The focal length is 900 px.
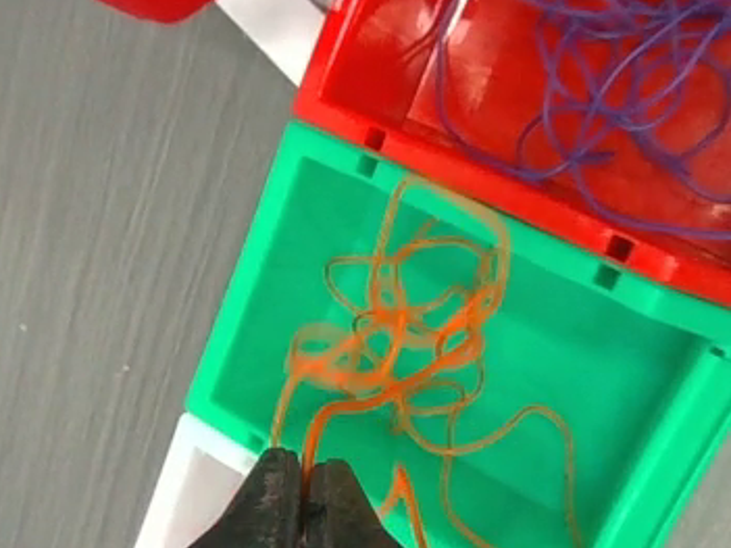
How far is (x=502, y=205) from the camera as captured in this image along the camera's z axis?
0.293 meters

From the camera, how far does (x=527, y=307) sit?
369mm

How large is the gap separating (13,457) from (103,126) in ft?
0.641

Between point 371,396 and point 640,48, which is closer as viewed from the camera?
point 640,48

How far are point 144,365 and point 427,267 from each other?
0.540ft

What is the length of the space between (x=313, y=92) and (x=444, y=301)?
0.352 ft

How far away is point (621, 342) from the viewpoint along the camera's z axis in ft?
1.166

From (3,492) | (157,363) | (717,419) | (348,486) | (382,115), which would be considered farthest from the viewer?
(3,492)

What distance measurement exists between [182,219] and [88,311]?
0.254 ft

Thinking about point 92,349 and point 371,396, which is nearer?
point 371,396

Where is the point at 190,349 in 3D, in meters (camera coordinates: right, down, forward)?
(-0.087, 0.037, 0.442)

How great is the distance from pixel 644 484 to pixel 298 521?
0.765 ft

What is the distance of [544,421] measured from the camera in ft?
1.207

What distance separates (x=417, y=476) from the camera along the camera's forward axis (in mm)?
352

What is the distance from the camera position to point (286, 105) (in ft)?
1.352

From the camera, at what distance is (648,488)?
314 mm

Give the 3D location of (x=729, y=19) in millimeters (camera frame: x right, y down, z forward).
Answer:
(123, -85, 321)

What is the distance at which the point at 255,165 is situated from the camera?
42.1cm

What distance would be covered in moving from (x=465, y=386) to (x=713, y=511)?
108 mm

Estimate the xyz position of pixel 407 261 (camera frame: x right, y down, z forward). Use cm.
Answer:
(1.7, -0.5, 38.2)

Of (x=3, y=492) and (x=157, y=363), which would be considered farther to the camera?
(x=3, y=492)

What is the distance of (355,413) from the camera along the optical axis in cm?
37.6

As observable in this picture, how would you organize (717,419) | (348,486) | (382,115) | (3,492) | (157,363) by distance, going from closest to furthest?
(348,486) < (717,419) < (382,115) < (157,363) < (3,492)
